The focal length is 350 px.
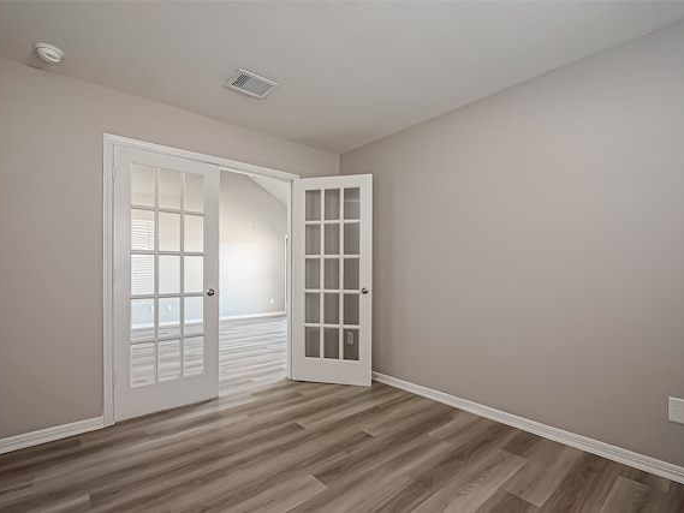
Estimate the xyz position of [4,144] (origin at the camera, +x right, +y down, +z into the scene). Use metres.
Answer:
(-2.16, -0.71, 2.15)

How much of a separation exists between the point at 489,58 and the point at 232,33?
1.62 m

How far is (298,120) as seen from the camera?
3152mm

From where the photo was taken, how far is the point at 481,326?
2815 millimetres

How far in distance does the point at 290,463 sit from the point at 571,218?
2.38 m

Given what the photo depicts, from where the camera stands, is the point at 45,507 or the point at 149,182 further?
the point at 149,182

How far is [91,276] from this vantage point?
2.46 meters

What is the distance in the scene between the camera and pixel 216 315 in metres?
3.09

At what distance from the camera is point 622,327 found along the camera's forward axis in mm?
2131

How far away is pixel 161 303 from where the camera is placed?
9.16 feet

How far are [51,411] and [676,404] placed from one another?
383 centimetres

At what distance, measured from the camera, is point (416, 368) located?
3281 millimetres

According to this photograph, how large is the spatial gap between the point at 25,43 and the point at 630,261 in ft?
12.6

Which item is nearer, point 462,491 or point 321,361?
point 462,491

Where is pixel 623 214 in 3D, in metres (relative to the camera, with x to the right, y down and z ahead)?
(1.70, -0.25, 2.13)

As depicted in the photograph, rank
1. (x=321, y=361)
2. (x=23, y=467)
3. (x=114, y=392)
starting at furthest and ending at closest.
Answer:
1. (x=321, y=361)
2. (x=114, y=392)
3. (x=23, y=467)

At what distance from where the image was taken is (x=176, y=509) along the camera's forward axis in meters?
1.63

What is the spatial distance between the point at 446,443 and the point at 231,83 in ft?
9.59

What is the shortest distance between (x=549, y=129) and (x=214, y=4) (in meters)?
2.25

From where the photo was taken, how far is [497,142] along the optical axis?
273 cm

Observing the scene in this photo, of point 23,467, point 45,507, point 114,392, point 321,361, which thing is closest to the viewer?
point 45,507

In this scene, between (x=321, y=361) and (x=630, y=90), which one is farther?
(x=321, y=361)

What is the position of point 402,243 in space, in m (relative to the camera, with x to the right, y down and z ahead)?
(0.59, -0.13, 3.45)
